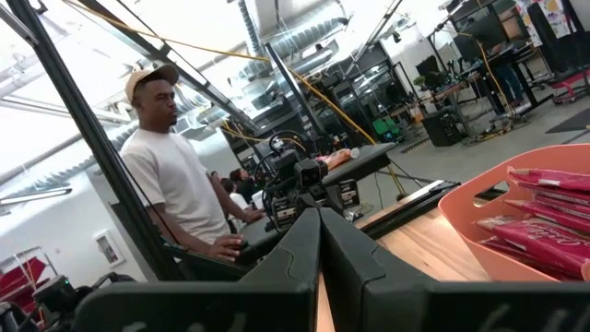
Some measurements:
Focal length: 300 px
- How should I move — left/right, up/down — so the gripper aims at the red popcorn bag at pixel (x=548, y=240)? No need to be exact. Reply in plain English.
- 10 inches right and 5 inches down, then it's aligned.
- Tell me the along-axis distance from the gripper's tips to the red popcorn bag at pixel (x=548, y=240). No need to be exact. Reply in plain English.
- 6 inches forward.
